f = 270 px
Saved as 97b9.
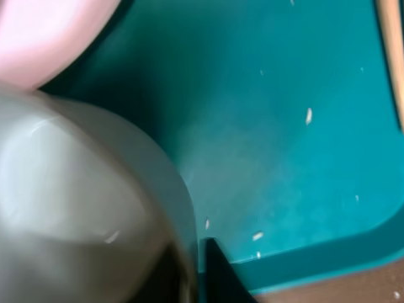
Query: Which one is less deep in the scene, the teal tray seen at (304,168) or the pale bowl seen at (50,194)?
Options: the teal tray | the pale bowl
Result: the pale bowl
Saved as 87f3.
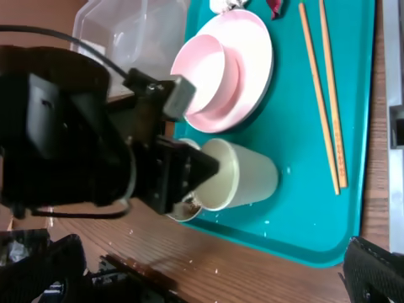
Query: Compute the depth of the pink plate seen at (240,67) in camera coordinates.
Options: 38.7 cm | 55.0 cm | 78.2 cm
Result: 38.7 cm
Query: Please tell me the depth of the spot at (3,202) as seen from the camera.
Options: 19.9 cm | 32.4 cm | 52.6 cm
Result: 19.9 cm
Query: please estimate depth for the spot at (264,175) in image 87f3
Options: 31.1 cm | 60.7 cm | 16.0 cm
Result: 31.1 cm
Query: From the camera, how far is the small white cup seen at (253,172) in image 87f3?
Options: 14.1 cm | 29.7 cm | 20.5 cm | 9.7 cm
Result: 29.7 cm
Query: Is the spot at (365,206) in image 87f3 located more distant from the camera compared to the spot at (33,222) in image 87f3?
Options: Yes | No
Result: No
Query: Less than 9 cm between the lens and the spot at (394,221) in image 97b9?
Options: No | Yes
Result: No
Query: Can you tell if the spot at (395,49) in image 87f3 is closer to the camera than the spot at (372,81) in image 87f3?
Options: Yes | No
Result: Yes
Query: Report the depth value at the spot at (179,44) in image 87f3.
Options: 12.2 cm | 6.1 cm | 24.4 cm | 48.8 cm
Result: 48.8 cm
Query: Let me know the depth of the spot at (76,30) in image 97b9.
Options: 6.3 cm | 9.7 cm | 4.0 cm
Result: 9.7 cm
